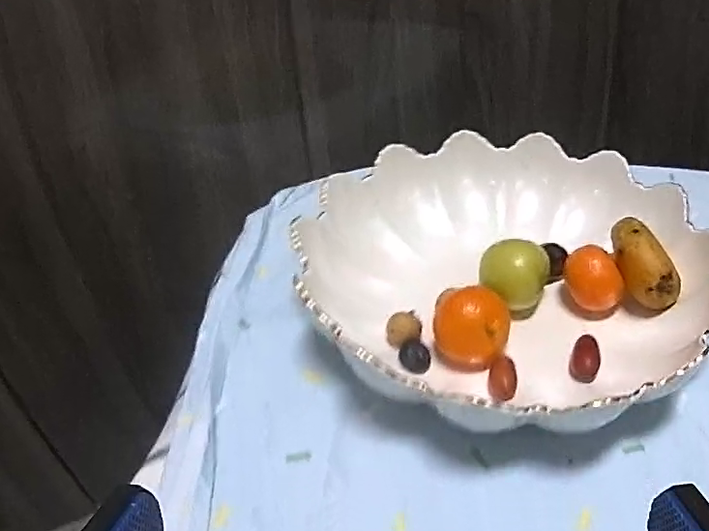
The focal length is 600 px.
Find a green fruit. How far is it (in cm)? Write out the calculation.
Location: (516, 267)
Endpoints: (490, 246), (541, 294)
Size in pixels = sqrt((541 - 490)**2 + (294 - 246)**2) = 70 px
Actual size ~ 4.5 cm
Distance from the camera = focal length * actual size / size in pixels = 600 * 4.5 / 70 = 38.6 cm
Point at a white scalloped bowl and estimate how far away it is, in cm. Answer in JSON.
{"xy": [393, 236], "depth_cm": 44.6}
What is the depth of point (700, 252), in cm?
37.0
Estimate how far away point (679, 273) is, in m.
0.381
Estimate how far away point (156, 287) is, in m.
0.587
